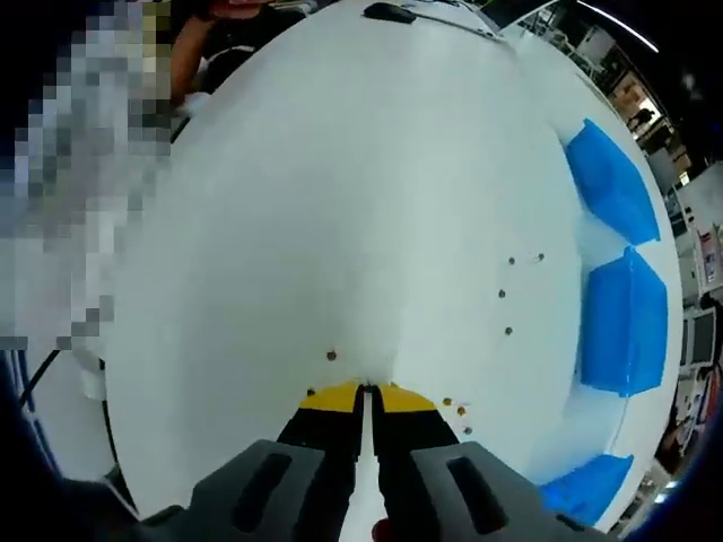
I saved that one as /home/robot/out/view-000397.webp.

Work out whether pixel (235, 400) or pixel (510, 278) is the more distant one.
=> The more distant is pixel (510, 278).
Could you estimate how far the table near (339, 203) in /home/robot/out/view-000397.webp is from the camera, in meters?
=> Roughly 0.147 m from the viewpoint.
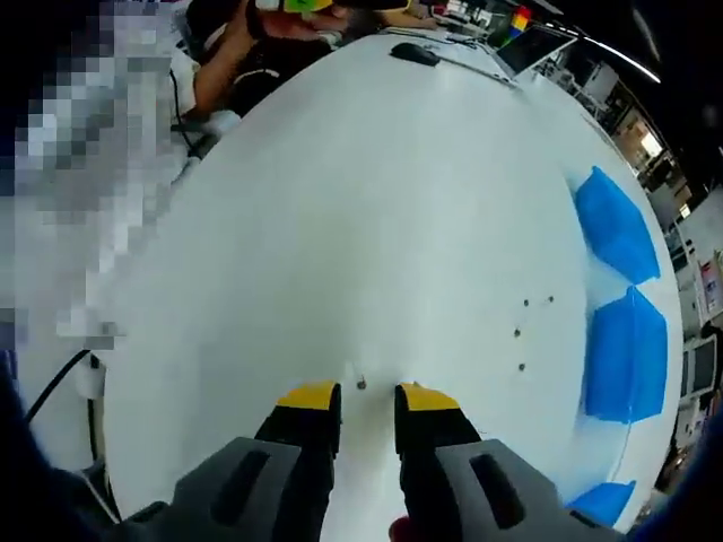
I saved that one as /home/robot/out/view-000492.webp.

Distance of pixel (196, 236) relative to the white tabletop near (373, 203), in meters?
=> Somewhere around 0.140 m.
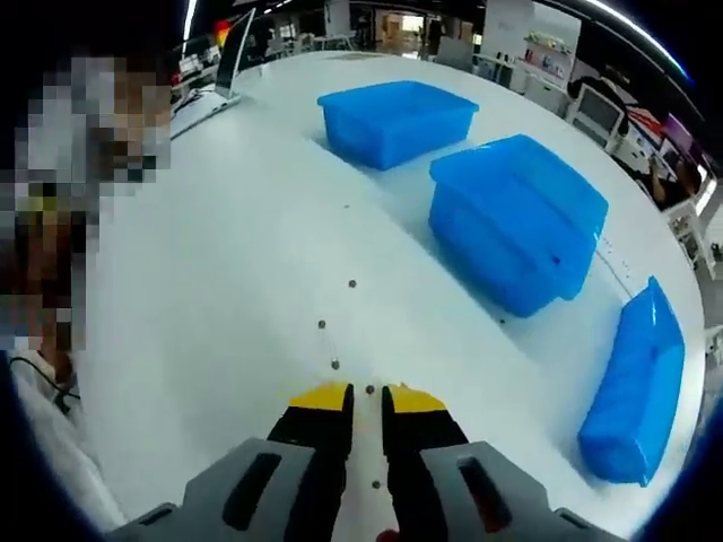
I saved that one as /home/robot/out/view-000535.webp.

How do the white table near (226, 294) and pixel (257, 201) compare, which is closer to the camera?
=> The white table near (226, 294).
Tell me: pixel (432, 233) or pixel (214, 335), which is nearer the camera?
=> Pixel (214, 335).
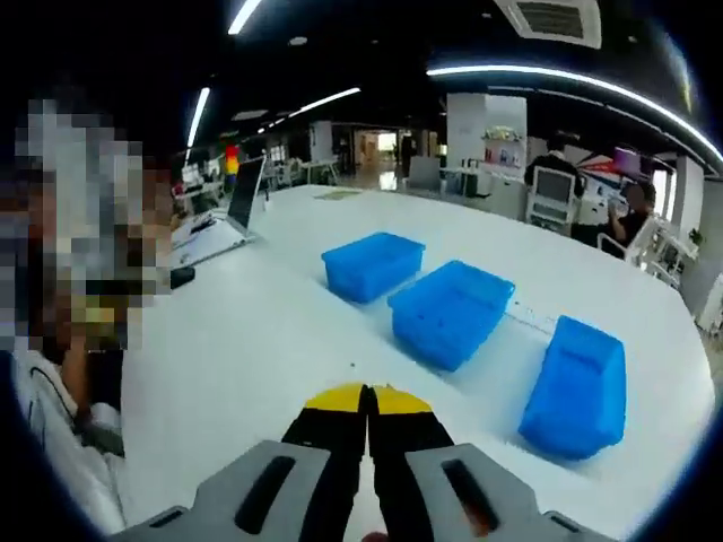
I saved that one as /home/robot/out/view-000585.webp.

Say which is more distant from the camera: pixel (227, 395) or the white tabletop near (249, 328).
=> It's the white tabletop near (249, 328).
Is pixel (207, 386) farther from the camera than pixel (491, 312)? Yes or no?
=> no
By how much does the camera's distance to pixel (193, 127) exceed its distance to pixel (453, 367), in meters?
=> Close to 3.126 m.
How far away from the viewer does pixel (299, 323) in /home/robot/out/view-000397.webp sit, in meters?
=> 0.128 m.
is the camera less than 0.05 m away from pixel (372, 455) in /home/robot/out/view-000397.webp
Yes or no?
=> no
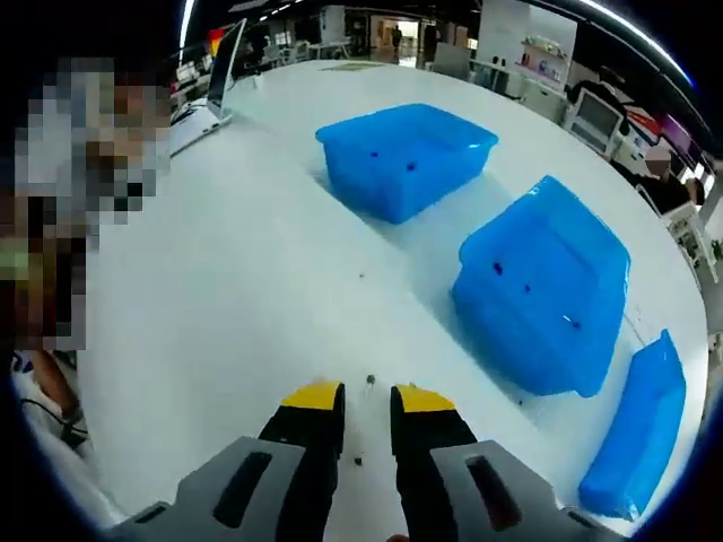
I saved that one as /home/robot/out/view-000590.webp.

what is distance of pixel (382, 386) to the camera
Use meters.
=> I'd say 0.131 m.
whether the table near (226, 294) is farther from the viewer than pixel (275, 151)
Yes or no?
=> no
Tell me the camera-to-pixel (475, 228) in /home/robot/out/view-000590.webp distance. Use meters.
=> Depth: 0.197 m.
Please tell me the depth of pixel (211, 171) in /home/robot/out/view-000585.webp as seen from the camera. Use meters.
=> I'd estimate 4.460 m.
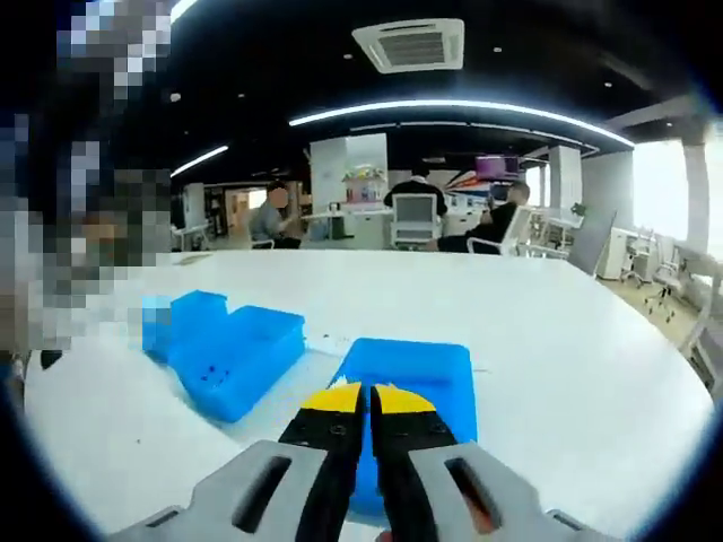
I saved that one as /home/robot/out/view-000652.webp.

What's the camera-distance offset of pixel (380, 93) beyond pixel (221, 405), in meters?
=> Pixel (380, 93) is farther by 2.430 m.
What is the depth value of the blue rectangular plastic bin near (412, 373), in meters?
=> Roughly 0.260 m from the viewpoint.
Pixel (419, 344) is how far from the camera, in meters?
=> Roughly 0.251 m from the viewpoint.
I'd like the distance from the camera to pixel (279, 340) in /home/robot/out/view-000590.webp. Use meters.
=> Roughly 0.146 m from the viewpoint.
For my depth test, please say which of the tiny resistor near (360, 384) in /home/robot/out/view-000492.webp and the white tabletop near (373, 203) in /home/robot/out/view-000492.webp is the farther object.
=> It would be the white tabletop.
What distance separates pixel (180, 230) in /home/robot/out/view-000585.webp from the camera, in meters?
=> It's 0.922 m away.
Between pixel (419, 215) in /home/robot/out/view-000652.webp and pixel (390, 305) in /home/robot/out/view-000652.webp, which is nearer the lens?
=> Pixel (390, 305) in /home/robot/out/view-000652.webp.
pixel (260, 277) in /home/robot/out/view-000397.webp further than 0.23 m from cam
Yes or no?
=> no
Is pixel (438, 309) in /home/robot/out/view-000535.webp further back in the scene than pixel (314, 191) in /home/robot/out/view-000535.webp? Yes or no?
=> no
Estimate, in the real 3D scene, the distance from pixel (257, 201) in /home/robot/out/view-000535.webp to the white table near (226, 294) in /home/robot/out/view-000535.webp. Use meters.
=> About 0.097 m.
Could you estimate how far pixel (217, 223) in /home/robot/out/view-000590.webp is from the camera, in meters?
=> Close to 0.207 m.
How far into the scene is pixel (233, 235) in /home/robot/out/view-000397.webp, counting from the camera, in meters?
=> It's roughly 0.137 m from the lens.
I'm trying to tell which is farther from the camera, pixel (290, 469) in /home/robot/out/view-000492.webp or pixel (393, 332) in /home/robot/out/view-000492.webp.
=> Looks like pixel (393, 332) in /home/robot/out/view-000492.webp.
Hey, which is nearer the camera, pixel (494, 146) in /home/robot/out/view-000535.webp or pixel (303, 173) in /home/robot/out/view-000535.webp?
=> It looks like pixel (494, 146) in /home/robot/out/view-000535.webp is nearer.
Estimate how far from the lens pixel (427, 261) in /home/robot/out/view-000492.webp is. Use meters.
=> It's 0.157 m away.
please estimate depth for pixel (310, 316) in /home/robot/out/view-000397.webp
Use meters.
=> Maybe 0.129 m.
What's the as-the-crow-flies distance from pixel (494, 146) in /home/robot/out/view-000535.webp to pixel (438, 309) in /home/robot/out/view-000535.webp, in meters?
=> Somewhere around 0.150 m.
